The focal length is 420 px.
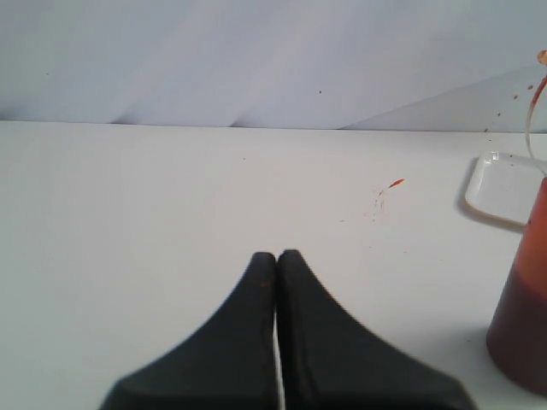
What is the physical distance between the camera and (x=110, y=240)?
425mm

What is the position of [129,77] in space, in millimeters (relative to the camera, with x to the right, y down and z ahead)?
(-210, -160, 623)

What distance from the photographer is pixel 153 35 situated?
1.928ft

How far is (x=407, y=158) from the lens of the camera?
574 mm

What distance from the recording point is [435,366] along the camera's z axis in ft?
0.992

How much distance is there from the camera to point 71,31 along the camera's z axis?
1.938ft

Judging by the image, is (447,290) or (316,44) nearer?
(447,290)

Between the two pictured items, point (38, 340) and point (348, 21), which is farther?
point (348, 21)

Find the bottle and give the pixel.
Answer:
(523, 315)

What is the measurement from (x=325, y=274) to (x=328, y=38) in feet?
1.145

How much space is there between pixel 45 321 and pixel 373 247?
0.293 m

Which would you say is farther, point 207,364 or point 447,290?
point 447,290

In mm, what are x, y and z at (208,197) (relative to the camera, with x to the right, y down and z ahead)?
(-75, 14, 490)

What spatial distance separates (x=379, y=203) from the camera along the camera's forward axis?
1.570 ft

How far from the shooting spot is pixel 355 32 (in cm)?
57.9

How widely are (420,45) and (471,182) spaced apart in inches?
8.14

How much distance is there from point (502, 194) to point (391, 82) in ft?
0.723

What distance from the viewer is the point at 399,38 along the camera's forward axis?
583mm
